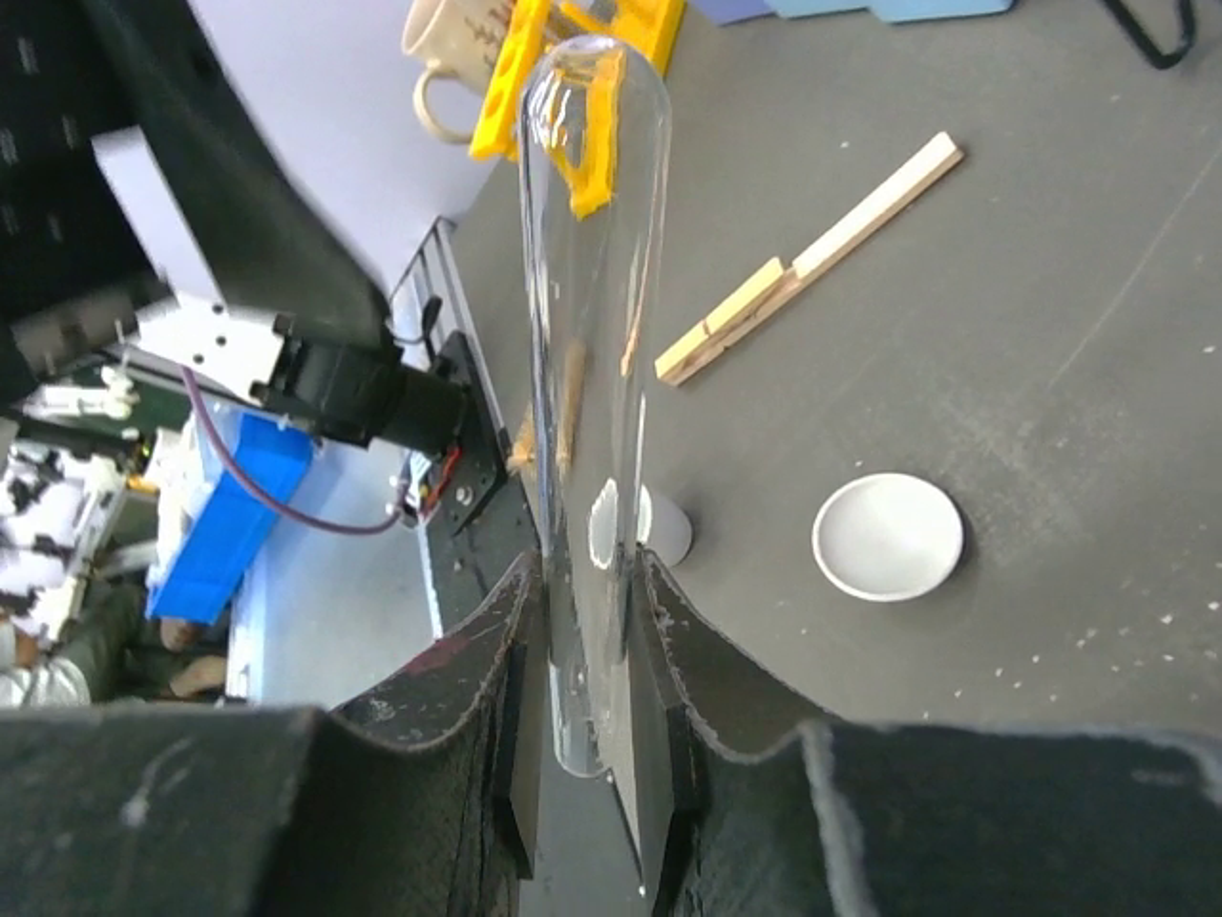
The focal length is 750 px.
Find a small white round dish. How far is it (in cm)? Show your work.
Position in the image: (888, 530)
Edge pixels: (812, 537), (963, 537)
Size in pixels = 963 - 812 = 151 px
Actual size ≈ 5.3 cm
Distance from the camera = focal length * actual size / size in pixels = 750 * 5.3 / 151 = 26.3 cm
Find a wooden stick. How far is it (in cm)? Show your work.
Position in the image: (757, 300)
Edge pixels: (662, 377), (952, 141)
Size in pixels = sqrt((952 - 662)^2 + (377 - 141)^2) = 374 px
Actual size ≈ 17.3 cm
Distance from the camera = focal length * actual size / size in pixels = 750 * 17.3 / 374 = 34.7 cm
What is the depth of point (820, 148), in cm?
38.3
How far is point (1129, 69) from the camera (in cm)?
26.9
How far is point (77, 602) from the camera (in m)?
2.73
